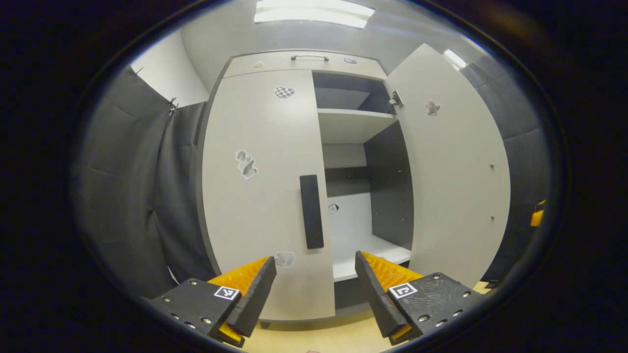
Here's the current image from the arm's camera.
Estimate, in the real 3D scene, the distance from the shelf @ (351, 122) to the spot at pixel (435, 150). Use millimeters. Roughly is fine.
251
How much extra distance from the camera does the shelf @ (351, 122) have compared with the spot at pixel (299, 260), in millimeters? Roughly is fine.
135
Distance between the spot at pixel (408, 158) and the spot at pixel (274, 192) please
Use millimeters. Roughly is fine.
350
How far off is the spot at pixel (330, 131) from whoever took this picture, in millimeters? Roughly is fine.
479
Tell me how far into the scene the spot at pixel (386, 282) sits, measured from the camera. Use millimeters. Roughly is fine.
79
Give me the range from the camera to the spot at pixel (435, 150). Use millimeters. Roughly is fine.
257
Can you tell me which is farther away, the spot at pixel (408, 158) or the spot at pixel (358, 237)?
spot at pixel (358, 237)
